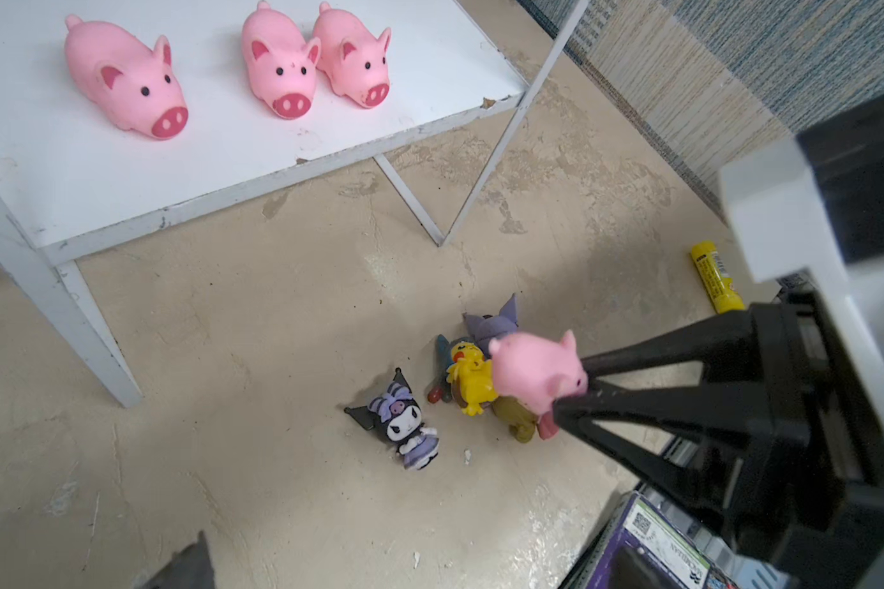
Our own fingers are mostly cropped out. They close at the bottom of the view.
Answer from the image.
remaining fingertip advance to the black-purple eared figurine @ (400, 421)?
about 182 millimetres
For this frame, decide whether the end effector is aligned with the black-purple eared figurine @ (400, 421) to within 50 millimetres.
no
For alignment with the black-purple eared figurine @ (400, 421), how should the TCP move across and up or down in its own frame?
6 millimetres to the left and 104 millimetres down
